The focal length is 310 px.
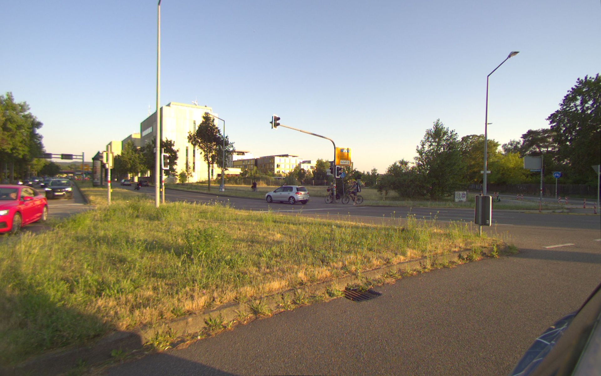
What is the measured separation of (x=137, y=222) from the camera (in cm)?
897

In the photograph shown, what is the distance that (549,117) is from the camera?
187 feet

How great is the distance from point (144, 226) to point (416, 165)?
94.6ft

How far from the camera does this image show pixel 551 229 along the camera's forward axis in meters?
10.9

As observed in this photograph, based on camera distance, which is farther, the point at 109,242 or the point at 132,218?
the point at 132,218

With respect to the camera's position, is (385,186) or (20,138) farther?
(20,138)

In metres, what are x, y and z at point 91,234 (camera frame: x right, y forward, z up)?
(-4.53, 6.86, -1.06)

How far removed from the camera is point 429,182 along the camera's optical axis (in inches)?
1211

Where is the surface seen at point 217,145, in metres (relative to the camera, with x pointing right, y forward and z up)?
(-11.86, 46.60, 5.55)

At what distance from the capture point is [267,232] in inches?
313

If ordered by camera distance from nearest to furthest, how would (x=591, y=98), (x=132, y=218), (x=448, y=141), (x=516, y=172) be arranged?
(x=132, y=218), (x=448, y=141), (x=591, y=98), (x=516, y=172)

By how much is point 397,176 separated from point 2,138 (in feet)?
181

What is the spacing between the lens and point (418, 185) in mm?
31494

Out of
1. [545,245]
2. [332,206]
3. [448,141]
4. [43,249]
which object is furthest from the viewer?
[448,141]

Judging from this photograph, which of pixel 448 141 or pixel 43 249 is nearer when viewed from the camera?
pixel 43 249

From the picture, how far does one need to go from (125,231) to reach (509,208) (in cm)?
2320

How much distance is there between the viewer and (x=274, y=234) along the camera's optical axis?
25.5 feet

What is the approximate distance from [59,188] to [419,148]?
32303mm

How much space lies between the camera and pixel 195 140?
141 ft

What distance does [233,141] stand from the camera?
4409 centimetres

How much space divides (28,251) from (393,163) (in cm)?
3009

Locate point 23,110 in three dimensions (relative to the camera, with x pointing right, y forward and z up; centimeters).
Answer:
(-4174, 4762, 1092)

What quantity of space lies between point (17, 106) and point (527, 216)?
61.8 metres
